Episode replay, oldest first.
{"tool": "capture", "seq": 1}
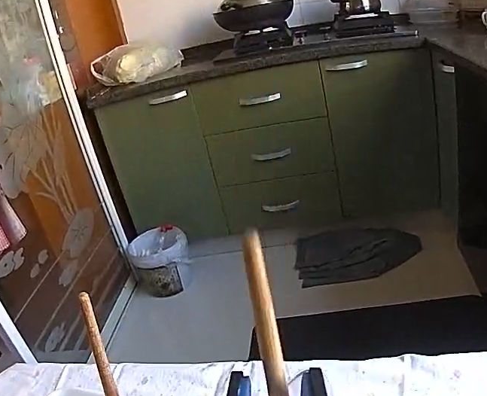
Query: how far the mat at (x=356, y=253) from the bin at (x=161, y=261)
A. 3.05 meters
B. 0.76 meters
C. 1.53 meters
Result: B
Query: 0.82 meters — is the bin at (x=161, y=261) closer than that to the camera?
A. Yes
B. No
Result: B
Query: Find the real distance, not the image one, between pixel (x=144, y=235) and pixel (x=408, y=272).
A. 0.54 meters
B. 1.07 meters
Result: B
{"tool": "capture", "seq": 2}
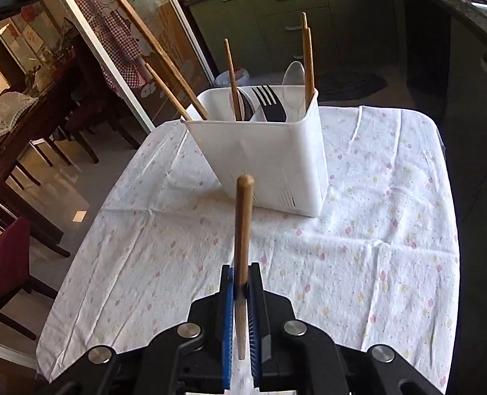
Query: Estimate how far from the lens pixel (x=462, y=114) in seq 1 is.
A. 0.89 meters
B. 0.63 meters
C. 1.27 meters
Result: C
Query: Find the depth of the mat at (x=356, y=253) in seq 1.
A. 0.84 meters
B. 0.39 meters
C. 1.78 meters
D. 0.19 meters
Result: C
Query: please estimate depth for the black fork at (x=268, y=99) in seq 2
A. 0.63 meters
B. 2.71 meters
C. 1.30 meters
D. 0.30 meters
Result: D
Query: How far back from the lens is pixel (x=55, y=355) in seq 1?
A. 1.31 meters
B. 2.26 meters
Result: A
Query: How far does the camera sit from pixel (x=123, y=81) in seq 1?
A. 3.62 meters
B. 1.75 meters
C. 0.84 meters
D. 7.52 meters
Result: B
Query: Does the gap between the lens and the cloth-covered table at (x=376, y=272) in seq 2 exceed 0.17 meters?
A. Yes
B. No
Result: A
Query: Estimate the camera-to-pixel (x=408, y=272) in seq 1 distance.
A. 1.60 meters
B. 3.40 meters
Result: A
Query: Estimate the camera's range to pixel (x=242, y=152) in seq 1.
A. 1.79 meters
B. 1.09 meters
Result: A
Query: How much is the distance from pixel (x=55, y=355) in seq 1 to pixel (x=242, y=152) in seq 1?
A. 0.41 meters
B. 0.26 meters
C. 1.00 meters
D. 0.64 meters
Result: C
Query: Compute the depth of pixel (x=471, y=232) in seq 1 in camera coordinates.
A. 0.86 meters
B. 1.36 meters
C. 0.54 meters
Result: B
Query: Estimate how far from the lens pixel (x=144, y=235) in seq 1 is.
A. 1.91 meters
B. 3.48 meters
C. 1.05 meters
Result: A
